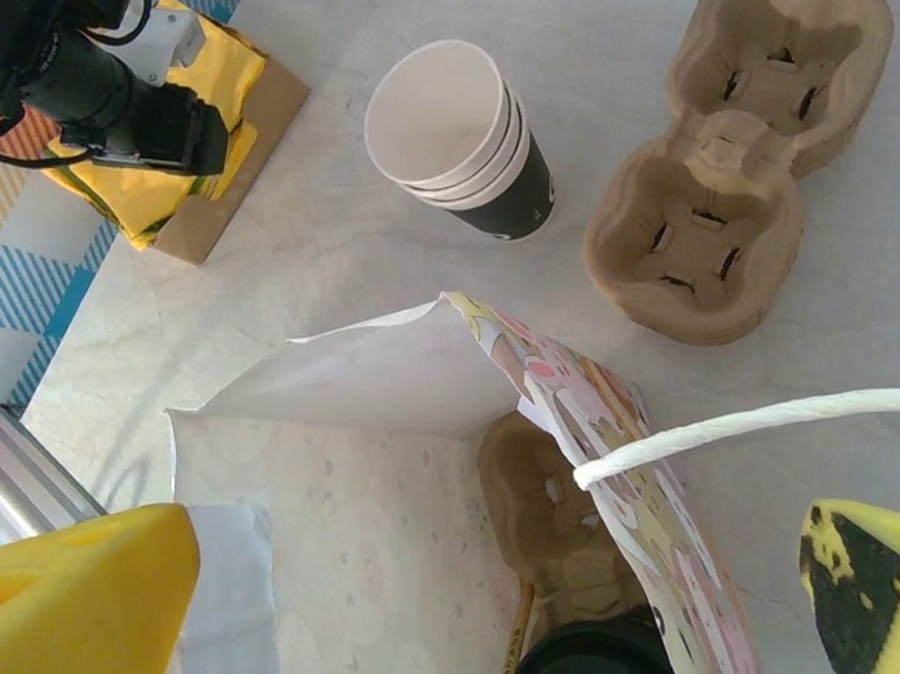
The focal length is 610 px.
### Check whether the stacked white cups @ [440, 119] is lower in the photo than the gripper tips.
no

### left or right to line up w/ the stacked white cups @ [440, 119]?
left

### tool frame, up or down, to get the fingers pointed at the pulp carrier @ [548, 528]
down

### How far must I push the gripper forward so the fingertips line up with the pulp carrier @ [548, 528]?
0.213 metres

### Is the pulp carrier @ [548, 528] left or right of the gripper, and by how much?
right: 0.036 metres

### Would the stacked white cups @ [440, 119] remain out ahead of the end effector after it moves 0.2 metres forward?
yes

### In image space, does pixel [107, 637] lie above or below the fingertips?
below

